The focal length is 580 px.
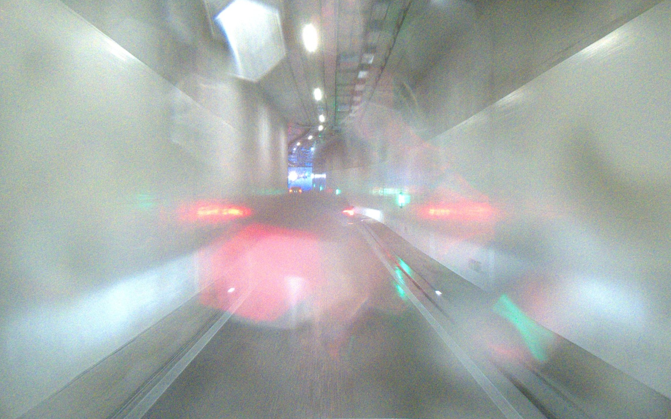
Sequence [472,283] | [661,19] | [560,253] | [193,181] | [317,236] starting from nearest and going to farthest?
[661,19]
[560,253]
[193,181]
[472,283]
[317,236]

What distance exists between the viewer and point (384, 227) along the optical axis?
27497mm

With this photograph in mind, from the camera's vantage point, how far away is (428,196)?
1626cm

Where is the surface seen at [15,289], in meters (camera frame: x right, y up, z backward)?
(-2.14, -0.51, -3.92)

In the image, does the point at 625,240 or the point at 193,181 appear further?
the point at 193,181

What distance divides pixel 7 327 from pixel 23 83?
1.60m

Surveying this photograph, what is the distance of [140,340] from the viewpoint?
251 inches

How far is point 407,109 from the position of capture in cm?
2002

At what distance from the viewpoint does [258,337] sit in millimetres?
6754

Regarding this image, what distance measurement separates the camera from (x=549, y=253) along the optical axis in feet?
23.3

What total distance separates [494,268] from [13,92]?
7651mm

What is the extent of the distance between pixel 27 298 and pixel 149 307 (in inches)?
109

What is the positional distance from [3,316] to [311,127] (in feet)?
92.0

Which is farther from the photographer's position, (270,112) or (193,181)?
(270,112)

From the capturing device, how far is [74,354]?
189 inches

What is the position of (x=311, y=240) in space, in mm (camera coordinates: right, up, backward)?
(-882, -1065, -20895)

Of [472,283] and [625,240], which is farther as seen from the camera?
[472,283]

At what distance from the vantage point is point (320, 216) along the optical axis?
23.1 meters

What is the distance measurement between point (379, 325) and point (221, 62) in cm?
644

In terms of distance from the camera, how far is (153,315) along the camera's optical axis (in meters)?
6.93

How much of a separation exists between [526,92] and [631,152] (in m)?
2.92

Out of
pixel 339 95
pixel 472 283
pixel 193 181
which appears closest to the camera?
pixel 193 181

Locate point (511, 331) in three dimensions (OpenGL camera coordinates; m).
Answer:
(2.12, -1.40, -6.95)
